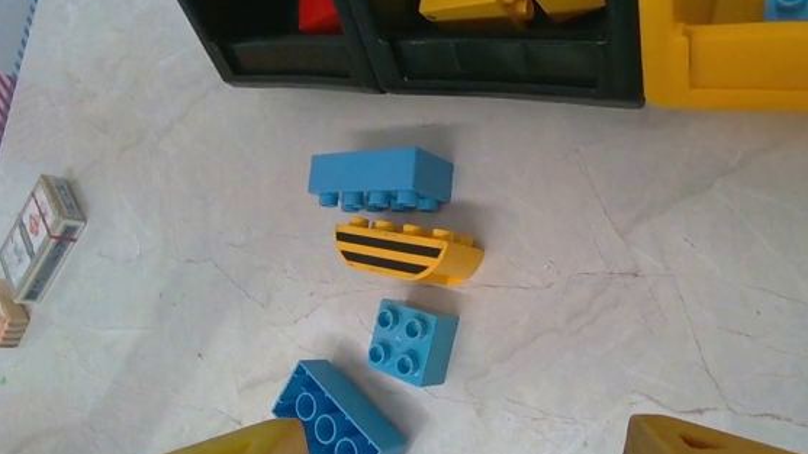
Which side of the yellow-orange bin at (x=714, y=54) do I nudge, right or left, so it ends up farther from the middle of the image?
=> left
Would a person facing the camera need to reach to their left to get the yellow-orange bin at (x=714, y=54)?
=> yes
